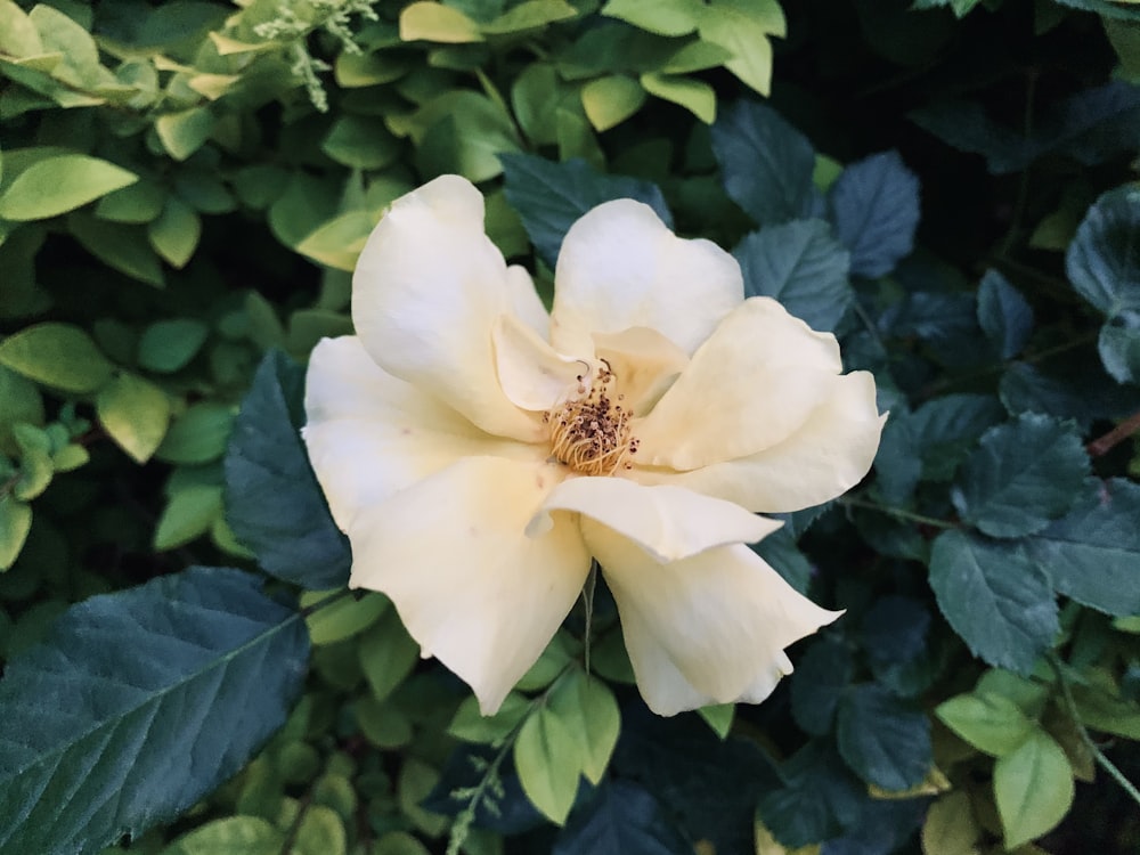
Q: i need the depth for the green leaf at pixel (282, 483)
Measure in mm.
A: 201
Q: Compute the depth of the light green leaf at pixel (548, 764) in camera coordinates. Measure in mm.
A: 206
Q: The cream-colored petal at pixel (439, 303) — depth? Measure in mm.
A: 160
